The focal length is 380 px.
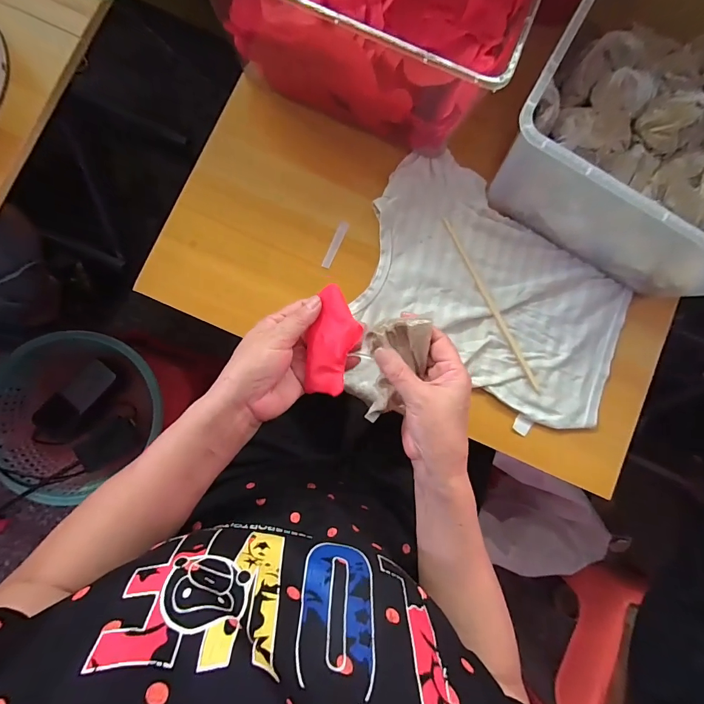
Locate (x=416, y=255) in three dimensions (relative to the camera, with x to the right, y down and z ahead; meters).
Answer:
(0.075, -0.114, 0.446)

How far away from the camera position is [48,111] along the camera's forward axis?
393 mm

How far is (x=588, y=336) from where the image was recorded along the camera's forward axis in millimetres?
457

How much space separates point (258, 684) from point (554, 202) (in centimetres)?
46.6

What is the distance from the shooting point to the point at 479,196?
45.0cm

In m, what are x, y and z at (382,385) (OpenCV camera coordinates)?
(0.028, 0.030, 0.347)

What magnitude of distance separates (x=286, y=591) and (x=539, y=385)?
347 millimetres

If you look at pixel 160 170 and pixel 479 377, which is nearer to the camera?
pixel 479 377

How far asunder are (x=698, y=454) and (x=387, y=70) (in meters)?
0.863

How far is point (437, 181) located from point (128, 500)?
0.448 meters

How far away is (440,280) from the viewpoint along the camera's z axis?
1.439 feet

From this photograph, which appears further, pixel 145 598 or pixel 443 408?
pixel 443 408

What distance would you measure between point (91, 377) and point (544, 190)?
65.4 cm

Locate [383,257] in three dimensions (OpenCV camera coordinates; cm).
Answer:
(3.7, -11.0, 43.9)

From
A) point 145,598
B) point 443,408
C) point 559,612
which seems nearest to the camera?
point 145,598

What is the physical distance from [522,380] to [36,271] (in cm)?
70.7

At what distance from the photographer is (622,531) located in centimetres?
92.8

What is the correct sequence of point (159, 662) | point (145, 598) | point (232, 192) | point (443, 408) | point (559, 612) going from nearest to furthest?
point (159, 662)
point (145, 598)
point (443, 408)
point (232, 192)
point (559, 612)

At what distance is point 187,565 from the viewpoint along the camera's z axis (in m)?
0.234

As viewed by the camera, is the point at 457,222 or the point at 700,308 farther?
the point at 700,308

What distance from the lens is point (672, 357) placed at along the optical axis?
0.863m

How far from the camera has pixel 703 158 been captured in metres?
0.424

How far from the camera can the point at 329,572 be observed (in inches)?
10.21
